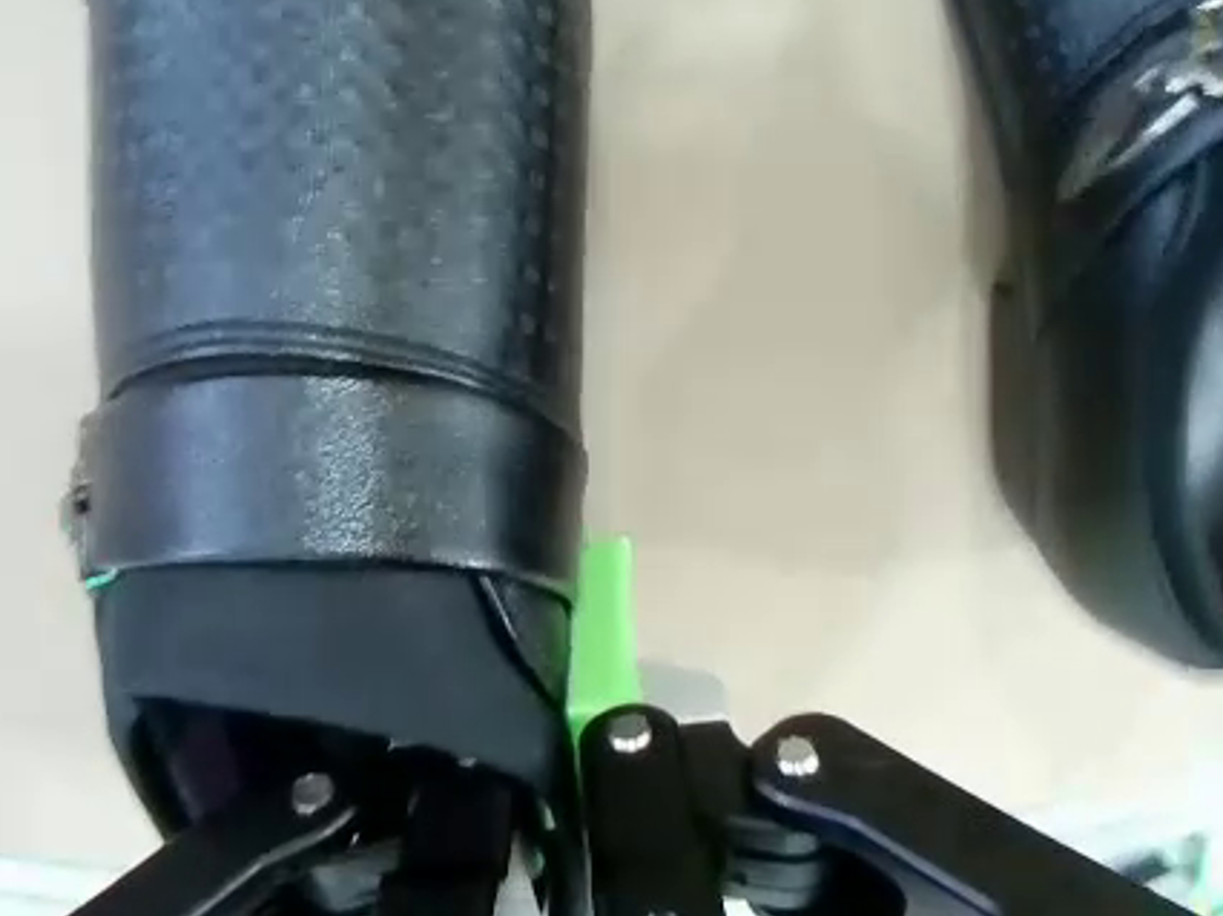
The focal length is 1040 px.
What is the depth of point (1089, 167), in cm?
16.2
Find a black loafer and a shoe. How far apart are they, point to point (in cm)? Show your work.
Black loafer: pixel (1198, 21), depth ≈ 14.5 cm
Shoe: pixel (331, 486), depth ≈ 10.6 cm
Difference across the image ≈ 14.6 cm
Depth difference = 14.5 - 10.6 = 3.9 cm
Total distance = sqrt(difference across the image^2 + depth difference^2) = sqrt(14.6^2 + 3.9^2) = 15.1 cm
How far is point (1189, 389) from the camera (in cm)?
15.3
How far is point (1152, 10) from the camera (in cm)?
15.2
